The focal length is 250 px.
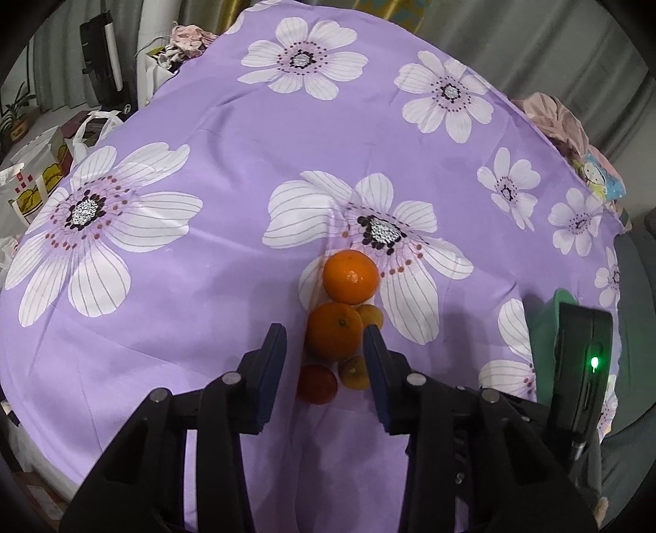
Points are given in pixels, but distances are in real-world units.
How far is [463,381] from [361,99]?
1.672 feet

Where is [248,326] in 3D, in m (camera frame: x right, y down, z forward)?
(-0.055, 0.040, 0.163)

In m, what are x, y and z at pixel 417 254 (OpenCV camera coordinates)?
(0.089, -0.014, 0.242)

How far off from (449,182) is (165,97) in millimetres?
528

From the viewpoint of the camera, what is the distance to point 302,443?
14.0 centimetres

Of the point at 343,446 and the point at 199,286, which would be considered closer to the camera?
the point at 343,446

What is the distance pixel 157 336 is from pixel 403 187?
1.100 feet

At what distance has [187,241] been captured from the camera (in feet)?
0.62

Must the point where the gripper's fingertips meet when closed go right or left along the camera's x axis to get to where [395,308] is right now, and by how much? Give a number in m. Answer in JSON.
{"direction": "right", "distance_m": 0.063}

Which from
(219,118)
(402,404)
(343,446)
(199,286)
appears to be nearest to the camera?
(402,404)

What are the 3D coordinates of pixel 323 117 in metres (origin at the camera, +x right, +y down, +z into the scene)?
(-0.009, -0.254, 0.370)

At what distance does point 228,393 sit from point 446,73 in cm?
64.9

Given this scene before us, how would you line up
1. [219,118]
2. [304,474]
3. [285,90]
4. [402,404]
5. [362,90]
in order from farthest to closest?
[362,90] → [285,90] → [219,118] → [304,474] → [402,404]

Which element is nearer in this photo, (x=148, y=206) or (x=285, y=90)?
(x=148, y=206)

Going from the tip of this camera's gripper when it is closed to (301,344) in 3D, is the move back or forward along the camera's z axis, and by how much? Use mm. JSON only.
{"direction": "forward", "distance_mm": 25}

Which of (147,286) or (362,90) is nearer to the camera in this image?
(147,286)

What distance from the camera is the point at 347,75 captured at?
405 millimetres

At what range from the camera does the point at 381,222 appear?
0.784 ft

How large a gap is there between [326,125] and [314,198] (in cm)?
21.9

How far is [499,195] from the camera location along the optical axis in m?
0.48

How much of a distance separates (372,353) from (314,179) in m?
0.23

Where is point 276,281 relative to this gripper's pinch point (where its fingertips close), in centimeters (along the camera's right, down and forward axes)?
(-3.8, -2.5, 5.1)

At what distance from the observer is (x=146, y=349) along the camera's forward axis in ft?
0.44

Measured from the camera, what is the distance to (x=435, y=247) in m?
0.25

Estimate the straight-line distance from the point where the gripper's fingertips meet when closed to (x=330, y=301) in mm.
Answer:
67

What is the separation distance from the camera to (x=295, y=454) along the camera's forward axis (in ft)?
0.43

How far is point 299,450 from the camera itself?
0.448 ft
